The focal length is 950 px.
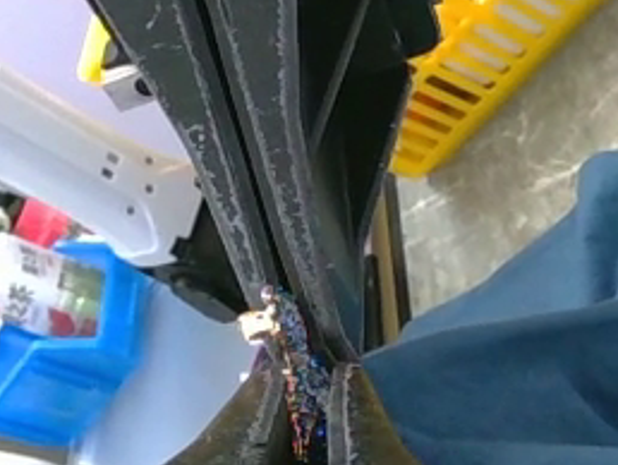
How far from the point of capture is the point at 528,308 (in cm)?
50.2

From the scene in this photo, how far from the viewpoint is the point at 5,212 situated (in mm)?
1584

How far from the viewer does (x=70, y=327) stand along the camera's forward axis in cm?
103.3

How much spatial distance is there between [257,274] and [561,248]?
37.0 centimetres

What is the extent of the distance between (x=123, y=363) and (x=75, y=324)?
0.069m

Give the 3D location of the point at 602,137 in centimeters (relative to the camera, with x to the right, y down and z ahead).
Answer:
(16.1, -5.1, 51.1)

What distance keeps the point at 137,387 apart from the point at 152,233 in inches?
17.96

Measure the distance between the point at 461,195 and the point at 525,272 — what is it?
11.0cm

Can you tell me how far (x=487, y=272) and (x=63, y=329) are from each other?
0.614 m

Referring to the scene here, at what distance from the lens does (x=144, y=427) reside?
936mm

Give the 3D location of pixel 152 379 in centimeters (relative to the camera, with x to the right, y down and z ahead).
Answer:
(-16.1, 15.2, 97.2)

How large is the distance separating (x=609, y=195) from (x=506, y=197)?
132 millimetres

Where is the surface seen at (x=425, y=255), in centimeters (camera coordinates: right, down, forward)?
(7.7, 1.5, 62.2)

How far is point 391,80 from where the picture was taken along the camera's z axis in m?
0.203

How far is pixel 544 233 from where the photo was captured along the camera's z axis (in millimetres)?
522

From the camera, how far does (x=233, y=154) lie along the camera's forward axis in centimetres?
15.6

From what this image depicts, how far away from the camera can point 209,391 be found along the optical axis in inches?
32.67

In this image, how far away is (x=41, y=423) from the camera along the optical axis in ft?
3.562

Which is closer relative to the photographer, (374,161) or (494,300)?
(374,161)
